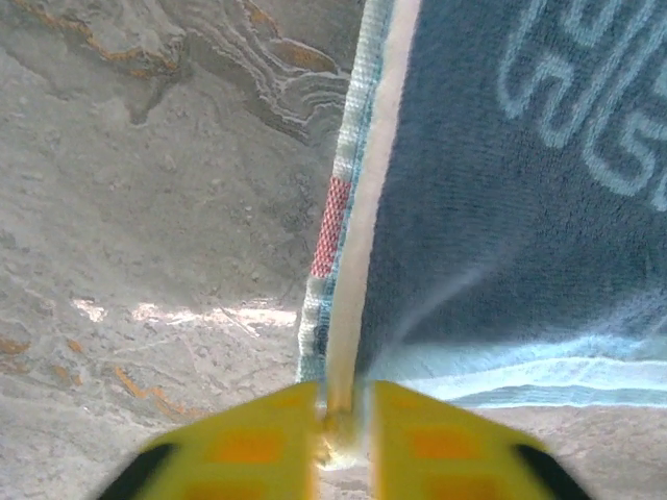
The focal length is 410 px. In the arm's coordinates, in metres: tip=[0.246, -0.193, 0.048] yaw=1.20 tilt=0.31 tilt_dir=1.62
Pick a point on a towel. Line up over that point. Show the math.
Towel: pixel (513, 268)
Going straight down, the gripper lands at: (329, 370)
Gap right in the image ≈ 0.062 m
Gap up in the image ≈ 0.017 m
Image right, in the arm's axes = (cos(yaw), sin(yaw)) = (cos(1.20), sin(1.20)) = (0.362, 0.932)
Image up, in the arm's axes = (-sin(yaw), cos(yaw)) = (-0.932, 0.362)
Move = gap right × image right + gap up × image up = 0.062 × (0.362, 0.932) + 0.017 × (-0.932, 0.362) = (0.007, 0.064) m
Target = tip + move = (0.246, -0.193) + (0.007, 0.064) = (0.253, -0.129) m
Length of the move = √(0.007² + 0.064²) = 0.064 m
Lined up to begin with (within 0.02 m)? 0.064 ≥ 0.02, so no
